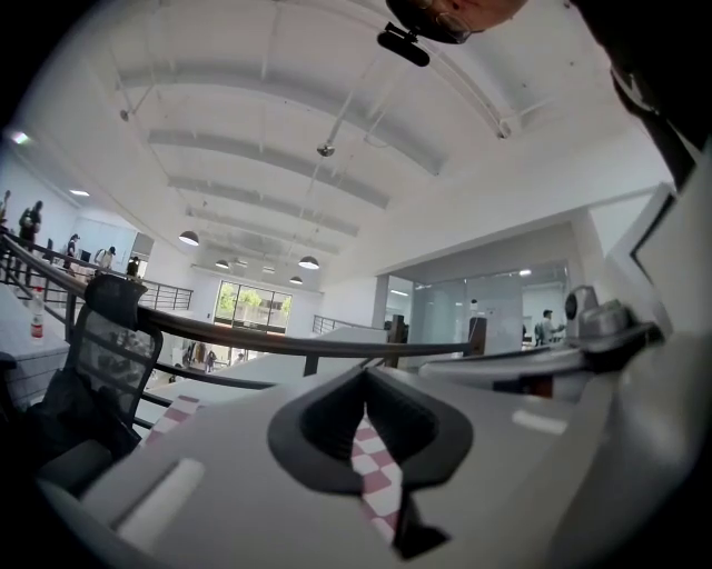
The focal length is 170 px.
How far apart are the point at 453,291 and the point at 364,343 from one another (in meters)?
3.892

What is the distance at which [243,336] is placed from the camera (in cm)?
59.1

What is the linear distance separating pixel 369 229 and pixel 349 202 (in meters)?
0.872

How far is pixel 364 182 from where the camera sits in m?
3.055

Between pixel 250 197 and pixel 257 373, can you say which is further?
pixel 250 197

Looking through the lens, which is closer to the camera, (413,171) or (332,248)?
(413,171)

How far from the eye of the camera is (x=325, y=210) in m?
4.008

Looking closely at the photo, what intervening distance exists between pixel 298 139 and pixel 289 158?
49.2cm

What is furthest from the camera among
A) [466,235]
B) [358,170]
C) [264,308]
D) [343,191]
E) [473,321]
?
[264,308]

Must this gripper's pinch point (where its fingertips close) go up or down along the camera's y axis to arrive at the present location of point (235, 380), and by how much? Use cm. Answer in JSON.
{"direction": "down", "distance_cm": 36.0}

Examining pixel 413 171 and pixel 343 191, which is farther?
pixel 343 191

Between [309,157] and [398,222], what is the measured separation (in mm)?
2090

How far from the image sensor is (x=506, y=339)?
8.551 ft

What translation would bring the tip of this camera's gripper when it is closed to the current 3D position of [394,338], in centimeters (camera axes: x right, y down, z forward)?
(58.2, 85.3, 260.0)

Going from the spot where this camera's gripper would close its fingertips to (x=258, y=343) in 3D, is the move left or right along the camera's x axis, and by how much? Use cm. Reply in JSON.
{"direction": "left", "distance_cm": 42.4}

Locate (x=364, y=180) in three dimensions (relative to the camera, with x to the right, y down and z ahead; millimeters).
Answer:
(102, -2053, 2998)

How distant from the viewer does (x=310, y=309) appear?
5768 mm

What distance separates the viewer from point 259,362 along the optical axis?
5.764ft

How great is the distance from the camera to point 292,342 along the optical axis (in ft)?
2.245

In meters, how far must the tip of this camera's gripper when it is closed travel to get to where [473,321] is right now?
1.930

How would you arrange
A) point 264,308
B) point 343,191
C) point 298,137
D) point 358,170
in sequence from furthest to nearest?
1. point 264,308
2. point 343,191
3. point 358,170
4. point 298,137

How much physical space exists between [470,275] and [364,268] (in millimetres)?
2475

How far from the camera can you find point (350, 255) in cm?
495.5

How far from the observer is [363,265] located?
415.9 centimetres

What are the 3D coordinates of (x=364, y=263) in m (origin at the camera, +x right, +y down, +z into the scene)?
(0.128, -0.509, 4.105)

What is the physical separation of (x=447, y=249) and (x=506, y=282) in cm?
203.9

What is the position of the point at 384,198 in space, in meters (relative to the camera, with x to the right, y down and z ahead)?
(0.548, -1.882, 3.402)
